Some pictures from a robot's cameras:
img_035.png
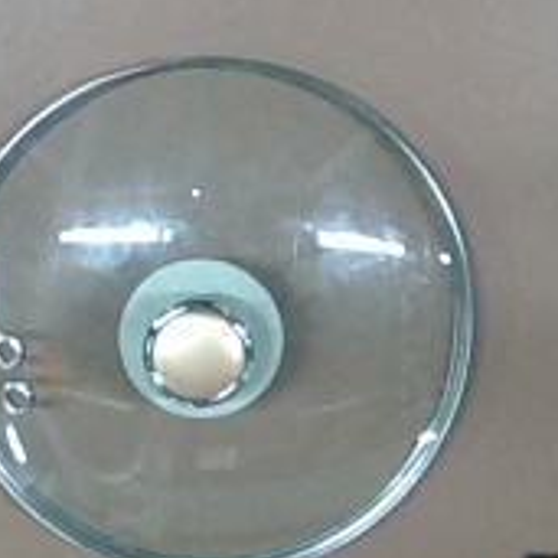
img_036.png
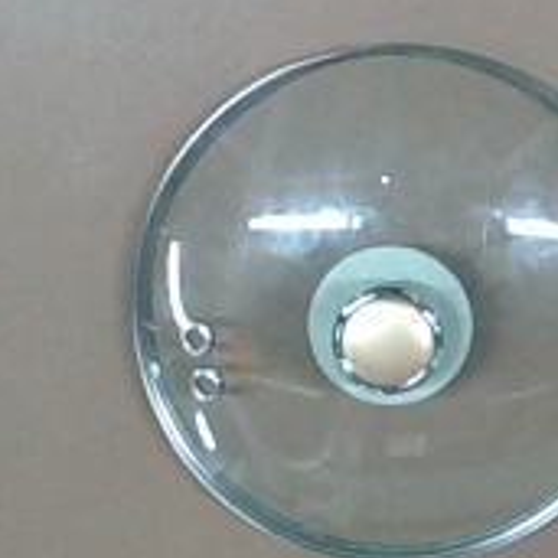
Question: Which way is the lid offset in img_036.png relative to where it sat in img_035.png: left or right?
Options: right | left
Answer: right

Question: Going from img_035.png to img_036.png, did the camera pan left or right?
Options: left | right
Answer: left

